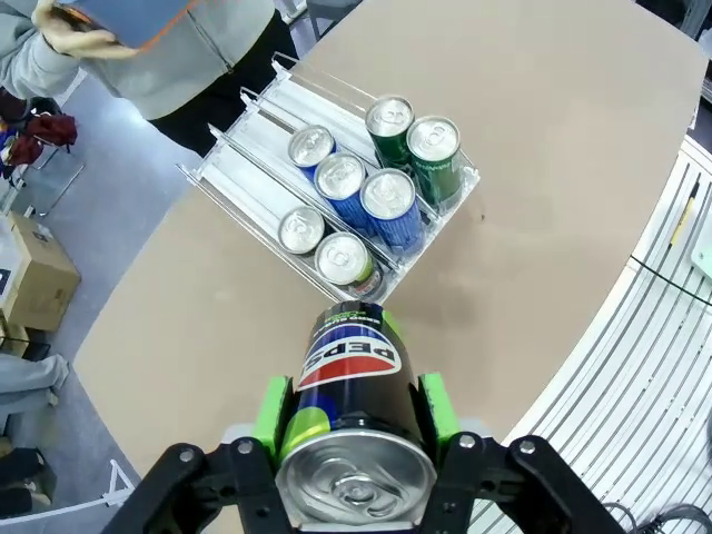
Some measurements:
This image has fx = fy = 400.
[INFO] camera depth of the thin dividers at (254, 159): 58.4 cm
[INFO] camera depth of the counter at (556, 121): 48.9 cm
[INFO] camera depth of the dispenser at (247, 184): 57.6 cm
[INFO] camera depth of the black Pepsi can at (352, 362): 13.2 cm
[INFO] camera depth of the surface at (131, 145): 193.4 cm
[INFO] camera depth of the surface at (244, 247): 55.8 cm
